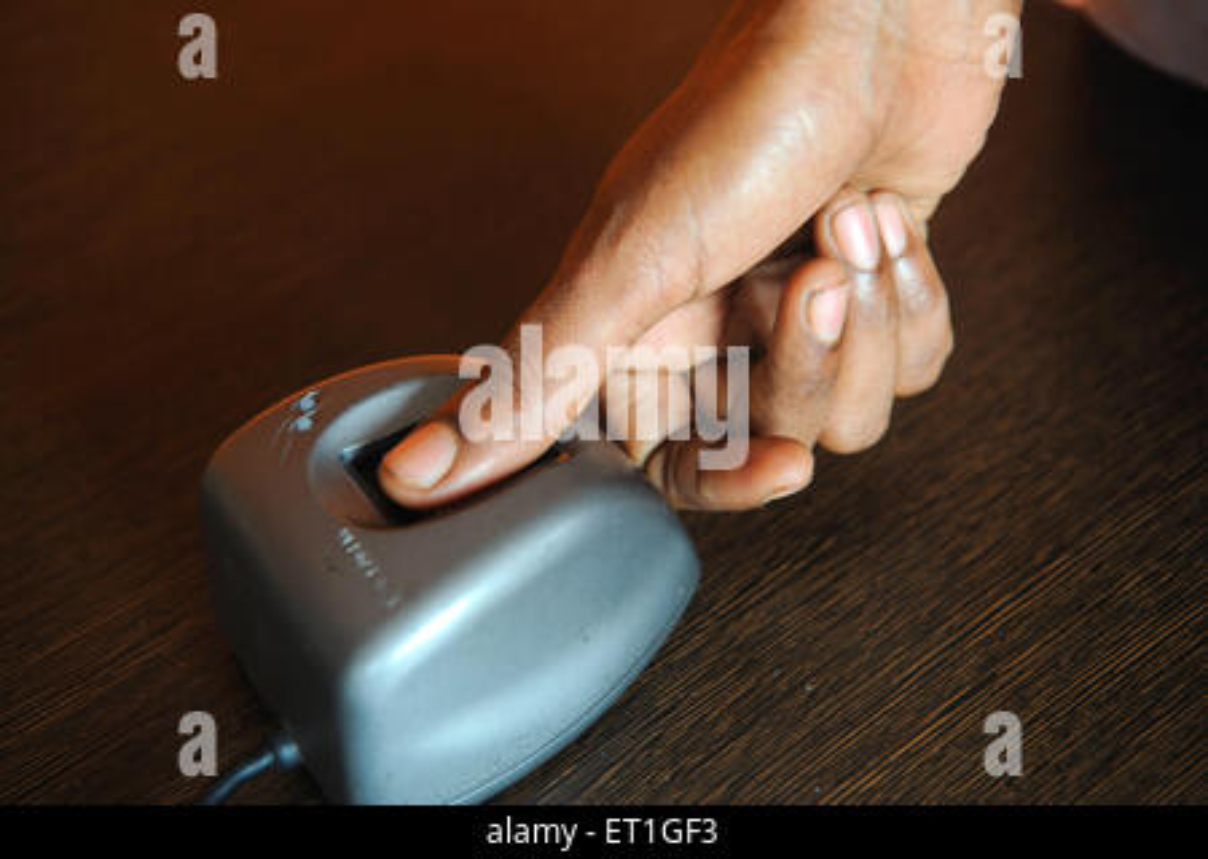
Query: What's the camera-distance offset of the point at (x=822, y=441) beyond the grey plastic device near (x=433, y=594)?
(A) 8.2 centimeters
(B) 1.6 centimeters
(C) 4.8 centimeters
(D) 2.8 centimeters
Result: (A)
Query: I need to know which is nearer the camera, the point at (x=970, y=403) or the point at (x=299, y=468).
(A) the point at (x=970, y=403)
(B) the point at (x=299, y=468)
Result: (B)
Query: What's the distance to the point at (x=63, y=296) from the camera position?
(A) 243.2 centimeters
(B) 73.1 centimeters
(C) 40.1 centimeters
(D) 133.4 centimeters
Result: (C)
